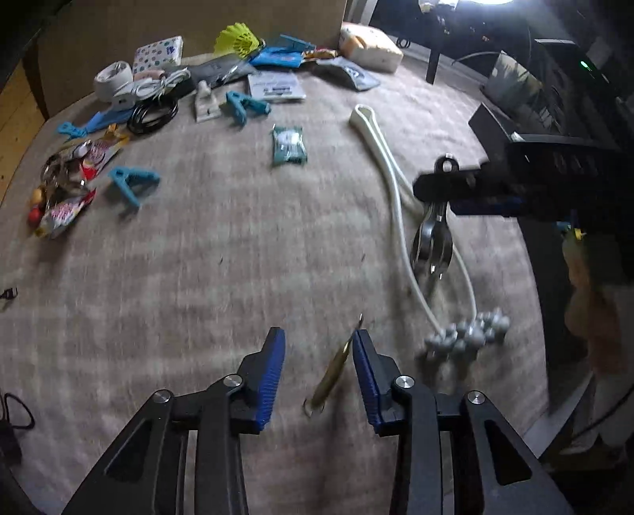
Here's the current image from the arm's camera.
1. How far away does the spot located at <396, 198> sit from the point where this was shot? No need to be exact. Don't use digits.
nineteen centimetres
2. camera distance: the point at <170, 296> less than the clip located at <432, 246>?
yes
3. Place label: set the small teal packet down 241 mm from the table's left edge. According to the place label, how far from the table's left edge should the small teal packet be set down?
It should be set down 241 mm from the left edge.
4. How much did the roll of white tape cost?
Can't tell from the photo.
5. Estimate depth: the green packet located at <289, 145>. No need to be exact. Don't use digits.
nineteen centimetres
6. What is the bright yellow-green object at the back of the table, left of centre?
A badminton shuttlecock.
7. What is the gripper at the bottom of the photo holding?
Nothing; its jaws are open.
